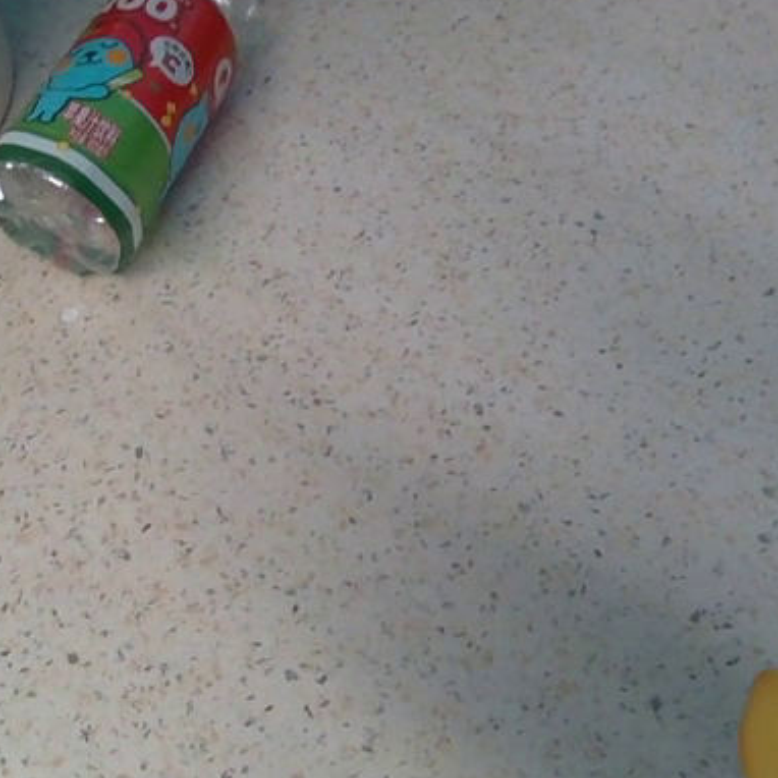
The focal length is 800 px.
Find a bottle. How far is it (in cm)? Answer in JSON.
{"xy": [78, 176], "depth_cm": 27.9}
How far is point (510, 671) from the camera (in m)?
0.244
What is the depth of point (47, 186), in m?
0.281
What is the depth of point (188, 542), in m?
0.270
